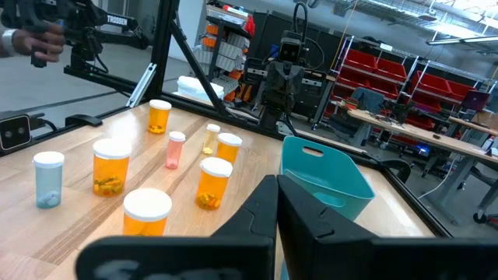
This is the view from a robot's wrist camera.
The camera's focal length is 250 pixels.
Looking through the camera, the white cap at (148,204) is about 24.3 centimetres away.
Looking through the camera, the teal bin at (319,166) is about 55.2 centimetres away.
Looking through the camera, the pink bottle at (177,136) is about 42.1 centimetres away.
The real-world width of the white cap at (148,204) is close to 4.4 centimetres.
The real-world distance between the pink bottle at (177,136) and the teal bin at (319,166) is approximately 31.1 centimetres.
